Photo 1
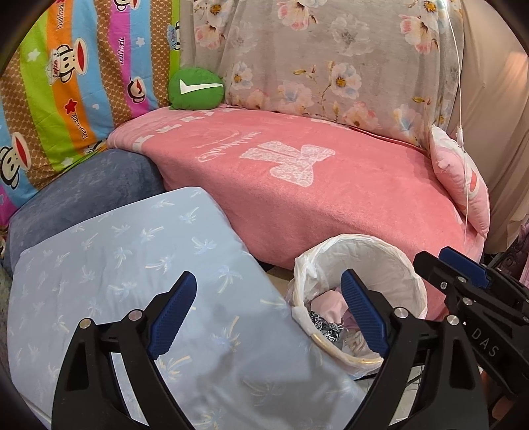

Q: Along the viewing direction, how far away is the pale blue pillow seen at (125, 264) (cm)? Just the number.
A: 29.3
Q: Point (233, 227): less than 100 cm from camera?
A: yes
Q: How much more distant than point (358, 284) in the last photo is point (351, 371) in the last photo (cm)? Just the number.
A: 10.5
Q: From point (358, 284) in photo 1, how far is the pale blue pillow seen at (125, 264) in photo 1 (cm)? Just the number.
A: 36.7
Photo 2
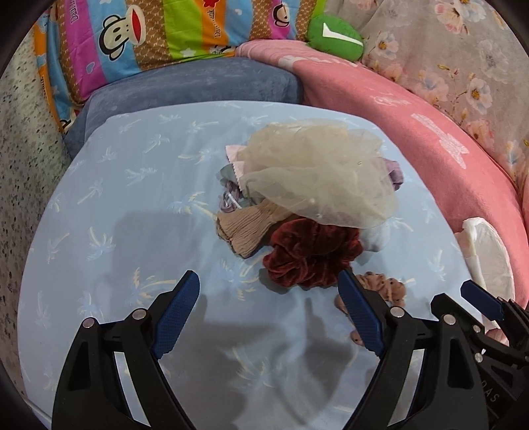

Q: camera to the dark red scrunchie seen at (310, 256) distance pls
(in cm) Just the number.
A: 15.4
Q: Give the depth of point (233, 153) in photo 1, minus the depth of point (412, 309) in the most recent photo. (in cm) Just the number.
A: 38.1
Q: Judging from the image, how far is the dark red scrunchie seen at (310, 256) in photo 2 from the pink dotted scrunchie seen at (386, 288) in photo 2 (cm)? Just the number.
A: 8.8
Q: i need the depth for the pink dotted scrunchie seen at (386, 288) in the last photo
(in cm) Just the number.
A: 16.1
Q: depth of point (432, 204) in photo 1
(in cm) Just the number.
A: 43.5
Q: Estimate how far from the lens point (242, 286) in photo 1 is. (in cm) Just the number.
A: 29.5
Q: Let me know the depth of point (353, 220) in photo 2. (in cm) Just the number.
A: 13.5
